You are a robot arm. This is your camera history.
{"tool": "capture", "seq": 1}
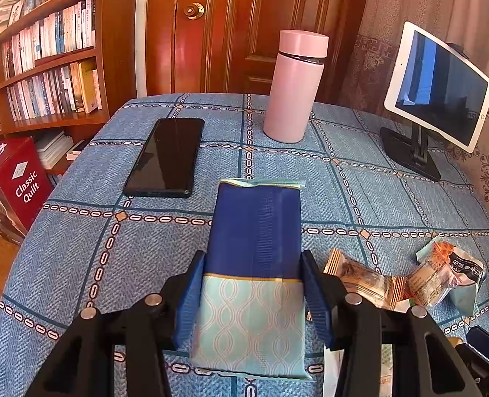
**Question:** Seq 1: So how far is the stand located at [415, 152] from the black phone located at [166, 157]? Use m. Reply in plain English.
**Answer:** Straight line: 0.422 meters.

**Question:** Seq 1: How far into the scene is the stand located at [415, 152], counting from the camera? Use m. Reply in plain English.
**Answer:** The camera is 0.334 meters from the stand located at [415, 152].

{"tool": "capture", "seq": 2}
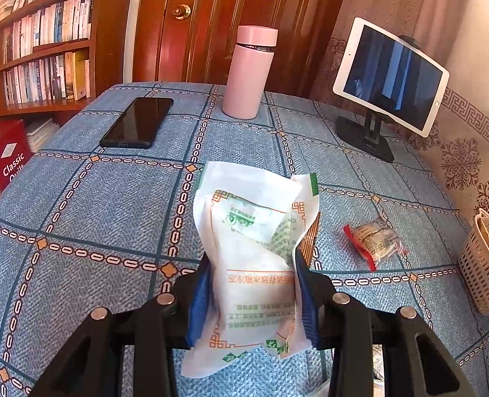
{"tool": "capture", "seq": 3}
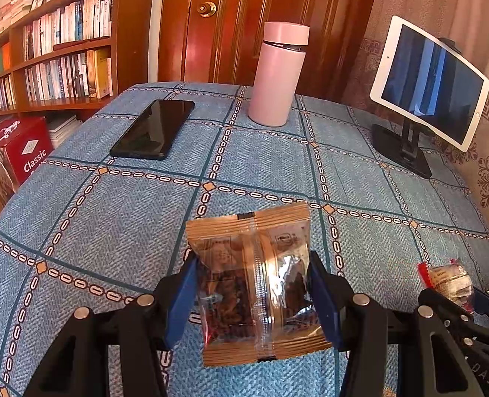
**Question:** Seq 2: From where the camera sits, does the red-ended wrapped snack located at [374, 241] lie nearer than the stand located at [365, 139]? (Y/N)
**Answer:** Y

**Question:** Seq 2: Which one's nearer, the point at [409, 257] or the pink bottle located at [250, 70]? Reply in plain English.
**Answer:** Should be the point at [409, 257].

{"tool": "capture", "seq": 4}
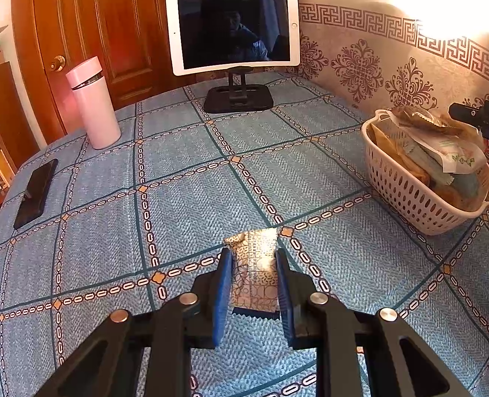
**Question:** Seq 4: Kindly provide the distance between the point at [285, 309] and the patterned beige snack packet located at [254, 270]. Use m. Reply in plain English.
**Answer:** Looks like 0.037 meters.

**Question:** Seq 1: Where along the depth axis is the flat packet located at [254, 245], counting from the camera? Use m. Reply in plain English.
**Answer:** It's roughly 0.119 meters from the lens.

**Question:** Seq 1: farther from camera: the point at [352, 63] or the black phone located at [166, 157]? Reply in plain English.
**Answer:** The point at [352, 63] is more distant.

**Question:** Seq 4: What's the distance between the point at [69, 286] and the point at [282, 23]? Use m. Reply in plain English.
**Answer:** They're about 0.508 meters apart.

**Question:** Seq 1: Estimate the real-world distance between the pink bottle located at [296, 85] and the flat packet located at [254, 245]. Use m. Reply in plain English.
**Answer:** They're about 0.235 meters apart.

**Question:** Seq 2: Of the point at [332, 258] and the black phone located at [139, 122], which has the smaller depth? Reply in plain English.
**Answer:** The point at [332, 258] is nearer.

